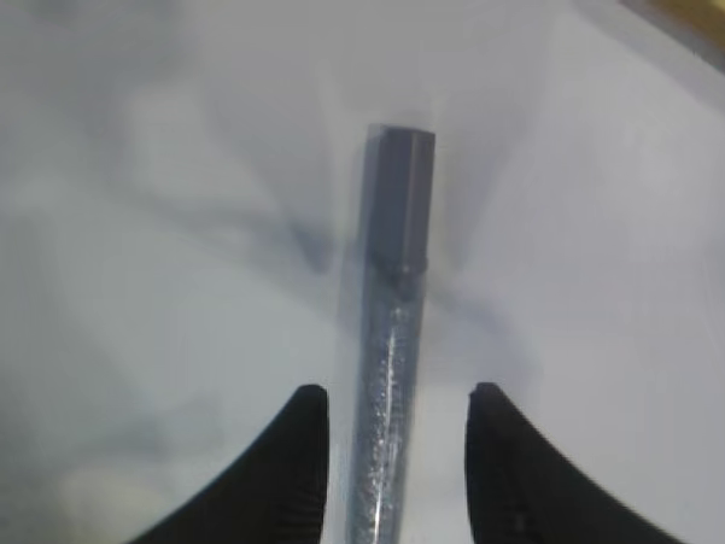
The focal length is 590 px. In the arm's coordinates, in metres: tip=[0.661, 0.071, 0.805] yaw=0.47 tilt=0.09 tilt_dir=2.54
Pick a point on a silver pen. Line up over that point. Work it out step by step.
Silver pen: at (392, 399)
Going straight down, the gripper lands at: (401, 362)
Gap right in the image ≈ -0.002 m
Gap up in the image ≈ -0.011 m
Image right, in the arm's axes = (cos(yaw), sin(yaw)) = (cos(0.47), sin(0.47)) = (0.892, 0.453)
Image up, in the arm's axes = (-sin(yaw), cos(yaw)) = (-0.453, 0.892)
Move = gap right * image right + gap up * image up = -0.002 * (0.892, 0.453) + (-0.011) * (-0.453, 0.892) = (0.003, -0.011) m
Goal = tip + move = (0.661, 0.071) + (0.003, -0.011) = (0.664, 0.060) m
Length of the move = sqrt(0.003^2 + (-0.011)^2) = 0.011 m
Lined up already (within 0.02 m)? 0.011 < 0.02, so yes
